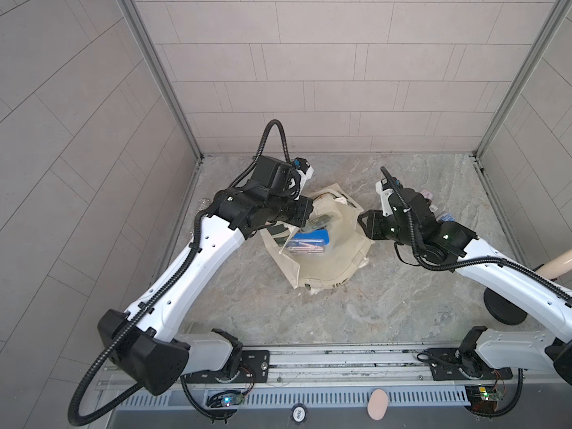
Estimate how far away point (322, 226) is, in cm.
94.6
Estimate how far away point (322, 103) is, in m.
1.08
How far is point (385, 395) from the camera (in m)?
0.68
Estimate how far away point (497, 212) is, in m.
1.06
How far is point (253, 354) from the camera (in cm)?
74.6
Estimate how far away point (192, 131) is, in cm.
114.1
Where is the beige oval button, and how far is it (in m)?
(379, 401), 0.680 m
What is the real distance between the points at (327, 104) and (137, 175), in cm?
65.4
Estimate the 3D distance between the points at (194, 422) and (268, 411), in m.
0.16
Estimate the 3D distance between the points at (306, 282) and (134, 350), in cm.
42.6
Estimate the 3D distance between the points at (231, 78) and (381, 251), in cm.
75.5
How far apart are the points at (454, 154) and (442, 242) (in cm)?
77.7
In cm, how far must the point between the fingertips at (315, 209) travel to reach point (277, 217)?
15.3
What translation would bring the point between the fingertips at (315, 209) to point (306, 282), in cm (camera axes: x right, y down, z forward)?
-2.4, 18.6, 1.9
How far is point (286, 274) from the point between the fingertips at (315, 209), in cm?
19.1
